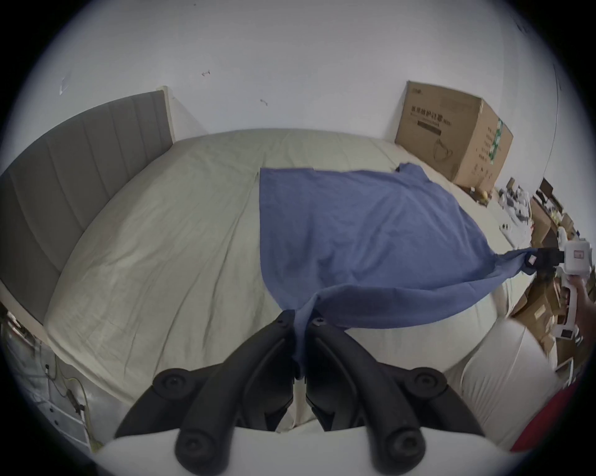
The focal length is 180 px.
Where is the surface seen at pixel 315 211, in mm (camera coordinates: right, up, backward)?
(35, 53, -345)

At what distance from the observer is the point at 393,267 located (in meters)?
0.251

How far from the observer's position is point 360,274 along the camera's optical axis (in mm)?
242

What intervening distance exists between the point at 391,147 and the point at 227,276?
112.4 centimetres

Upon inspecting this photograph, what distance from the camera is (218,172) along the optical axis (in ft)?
1.505

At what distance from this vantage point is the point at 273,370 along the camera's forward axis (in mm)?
66

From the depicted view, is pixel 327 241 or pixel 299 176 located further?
pixel 299 176

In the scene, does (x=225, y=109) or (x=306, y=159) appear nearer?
(x=306, y=159)

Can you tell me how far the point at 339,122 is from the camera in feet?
3.139

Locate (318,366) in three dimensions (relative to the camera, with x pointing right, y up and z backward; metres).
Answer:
(0.010, -0.066, -0.076)

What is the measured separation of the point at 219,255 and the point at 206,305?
0.278ft

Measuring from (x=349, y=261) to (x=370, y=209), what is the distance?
0.540ft

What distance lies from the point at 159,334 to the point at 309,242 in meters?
0.260

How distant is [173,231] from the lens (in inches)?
11.24

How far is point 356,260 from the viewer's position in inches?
10.24

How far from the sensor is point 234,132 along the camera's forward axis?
846 mm

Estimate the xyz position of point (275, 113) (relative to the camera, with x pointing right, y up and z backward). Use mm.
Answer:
(-136, 744, -876)

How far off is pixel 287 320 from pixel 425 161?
3.831ft

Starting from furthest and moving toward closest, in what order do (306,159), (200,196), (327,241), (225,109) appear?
1. (225,109)
2. (306,159)
3. (200,196)
4. (327,241)

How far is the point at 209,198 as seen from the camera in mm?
365

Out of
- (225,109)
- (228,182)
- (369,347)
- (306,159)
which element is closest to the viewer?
(369,347)

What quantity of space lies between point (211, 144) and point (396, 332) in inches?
36.62

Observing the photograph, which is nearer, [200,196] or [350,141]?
[200,196]
